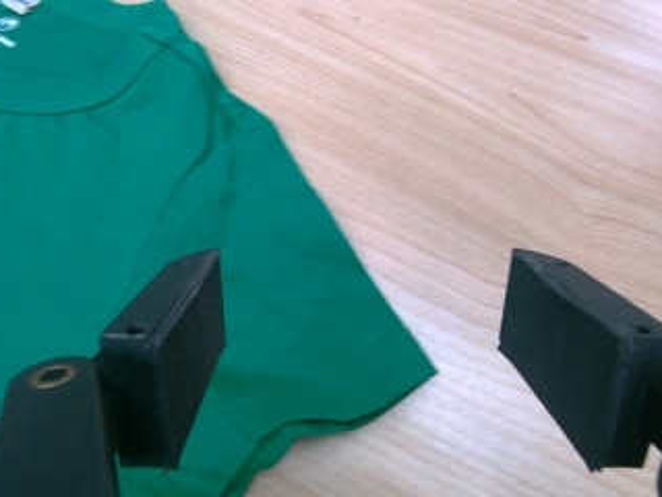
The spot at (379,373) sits 167 millimetres from the camera.
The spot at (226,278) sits 177 millimetres from the camera.
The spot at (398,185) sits 199 millimetres from the camera.
